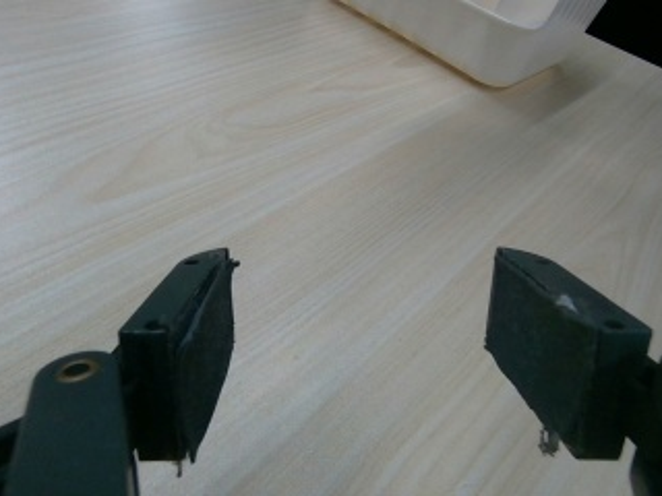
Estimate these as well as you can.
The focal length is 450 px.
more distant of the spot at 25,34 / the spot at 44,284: the spot at 25,34
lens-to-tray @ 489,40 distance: 12.3 inches
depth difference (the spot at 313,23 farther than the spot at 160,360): 11.8 inches
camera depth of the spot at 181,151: 9.1 inches
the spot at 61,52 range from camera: 10.6 inches
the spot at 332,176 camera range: 9.5 inches
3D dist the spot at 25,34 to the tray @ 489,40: 11.9 inches
